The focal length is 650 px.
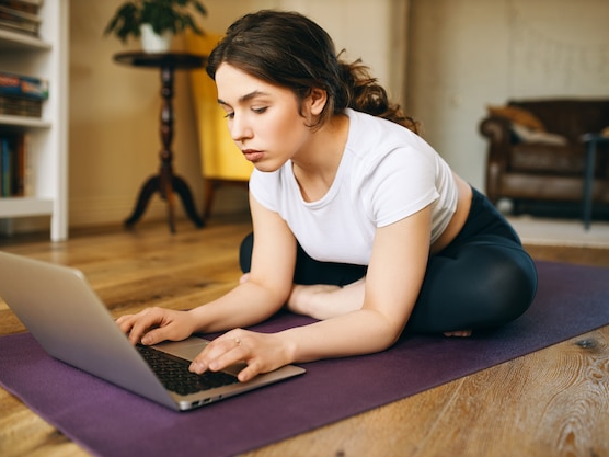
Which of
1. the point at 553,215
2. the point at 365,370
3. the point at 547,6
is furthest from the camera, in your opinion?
the point at 547,6

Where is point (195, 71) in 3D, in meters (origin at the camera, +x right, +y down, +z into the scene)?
(-0.60, -0.86, 3.57)

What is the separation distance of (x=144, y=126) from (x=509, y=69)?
131 inches

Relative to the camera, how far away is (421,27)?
5787 mm

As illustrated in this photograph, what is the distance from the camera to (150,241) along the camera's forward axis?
2.70 m

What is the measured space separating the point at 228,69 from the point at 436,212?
48cm

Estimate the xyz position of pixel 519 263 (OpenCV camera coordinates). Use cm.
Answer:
(40, 6, 119)

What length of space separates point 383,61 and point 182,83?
1.49 metres

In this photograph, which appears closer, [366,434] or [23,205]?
[366,434]

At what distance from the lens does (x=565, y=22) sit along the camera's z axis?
532cm

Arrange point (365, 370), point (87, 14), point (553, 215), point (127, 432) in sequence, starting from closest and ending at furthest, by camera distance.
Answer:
1. point (127, 432)
2. point (365, 370)
3. point (87, 14)
4. point (553, 215)

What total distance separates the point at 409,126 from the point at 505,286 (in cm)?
38

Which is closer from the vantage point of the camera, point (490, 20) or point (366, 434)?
point (366, 434)

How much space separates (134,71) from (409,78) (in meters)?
3.06

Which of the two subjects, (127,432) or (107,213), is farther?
(107,213)

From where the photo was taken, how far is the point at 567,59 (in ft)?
17.5

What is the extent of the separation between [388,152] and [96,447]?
63cm

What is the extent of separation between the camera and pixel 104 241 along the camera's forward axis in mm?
2655

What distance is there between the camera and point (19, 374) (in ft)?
3.29

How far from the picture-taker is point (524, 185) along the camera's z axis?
14.0ft

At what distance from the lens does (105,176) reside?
3.40 meters

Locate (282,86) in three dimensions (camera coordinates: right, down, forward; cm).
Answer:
(-3, -22, 100)

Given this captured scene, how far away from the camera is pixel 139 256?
227 cm
